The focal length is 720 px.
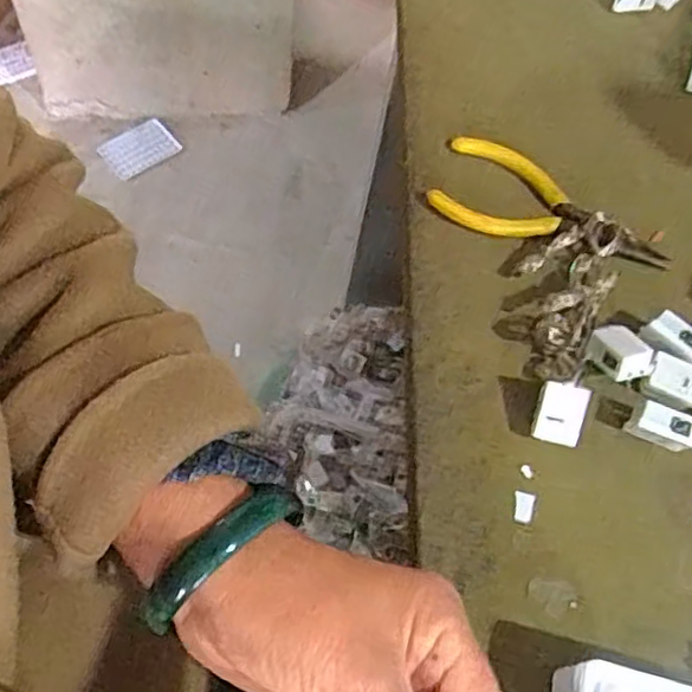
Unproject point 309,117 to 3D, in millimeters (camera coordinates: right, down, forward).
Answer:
(-70, -396, 1288)

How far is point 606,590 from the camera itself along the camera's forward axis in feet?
1.048

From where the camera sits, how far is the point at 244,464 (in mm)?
253

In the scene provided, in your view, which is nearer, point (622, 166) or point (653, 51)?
point (622, 166)

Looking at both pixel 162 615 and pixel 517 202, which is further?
pixel 517 202

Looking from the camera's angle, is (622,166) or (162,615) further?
(622,166)

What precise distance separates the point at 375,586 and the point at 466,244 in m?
0.212

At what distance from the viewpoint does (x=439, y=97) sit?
1.431 feet

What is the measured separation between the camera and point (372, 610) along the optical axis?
8.97 inches

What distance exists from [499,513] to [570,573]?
37mm

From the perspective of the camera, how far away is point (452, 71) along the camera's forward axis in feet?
1.466

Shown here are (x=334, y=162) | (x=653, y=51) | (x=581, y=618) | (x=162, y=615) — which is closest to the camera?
(x=162, y=615)

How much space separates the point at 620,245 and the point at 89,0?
960mm

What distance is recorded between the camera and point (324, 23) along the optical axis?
1348 mm

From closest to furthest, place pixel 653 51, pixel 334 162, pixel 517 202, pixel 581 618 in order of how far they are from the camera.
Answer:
pixel 581 618, pixel 517 202, pixel 653 51, pixel 334 162

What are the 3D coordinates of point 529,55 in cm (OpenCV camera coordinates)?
(10.6, -17.2, 45.8)

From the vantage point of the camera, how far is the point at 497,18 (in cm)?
47.0

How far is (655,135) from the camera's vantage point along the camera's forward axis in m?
0.437

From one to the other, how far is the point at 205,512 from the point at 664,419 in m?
0.216

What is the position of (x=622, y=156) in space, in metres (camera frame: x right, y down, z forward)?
(0.149, -0.102, 0.424)

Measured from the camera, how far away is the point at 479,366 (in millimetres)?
364

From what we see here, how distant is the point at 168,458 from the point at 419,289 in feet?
0.600

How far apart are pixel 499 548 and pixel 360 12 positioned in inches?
48.31
